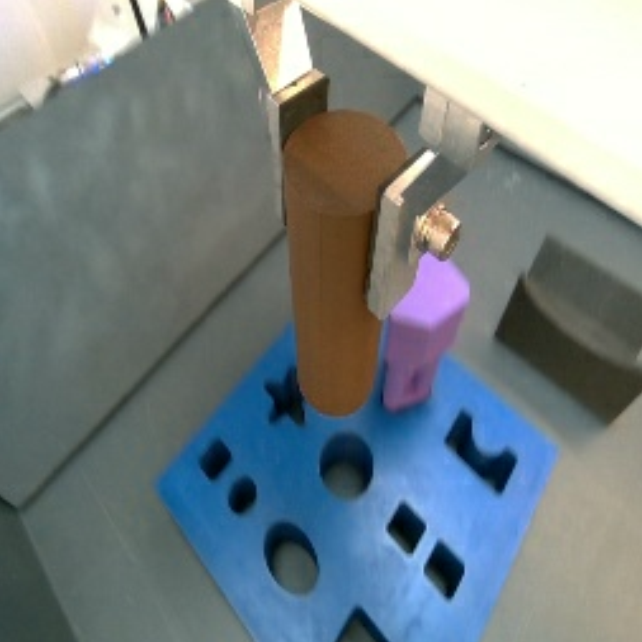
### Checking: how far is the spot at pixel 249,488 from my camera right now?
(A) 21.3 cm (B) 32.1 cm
B

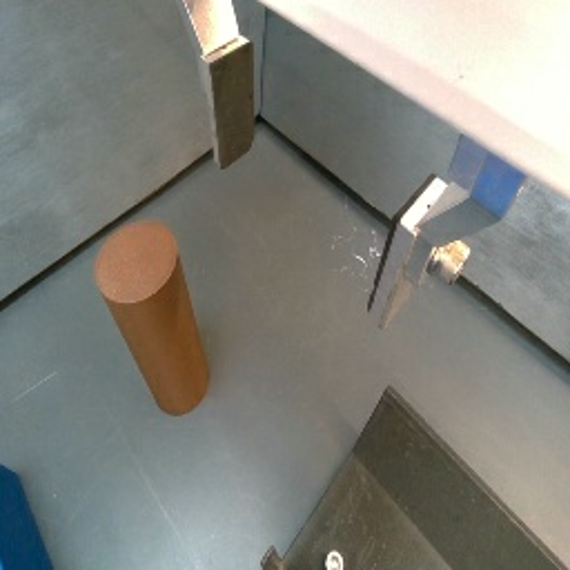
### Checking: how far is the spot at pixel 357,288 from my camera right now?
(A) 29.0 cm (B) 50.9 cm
A

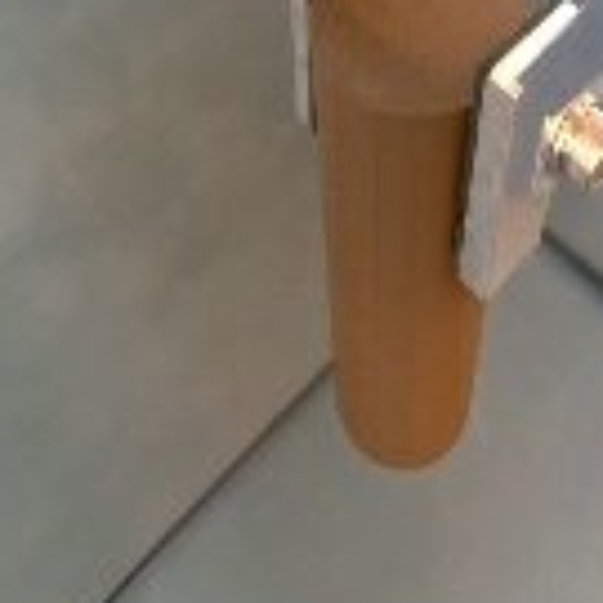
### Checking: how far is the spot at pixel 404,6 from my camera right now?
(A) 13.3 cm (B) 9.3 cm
A

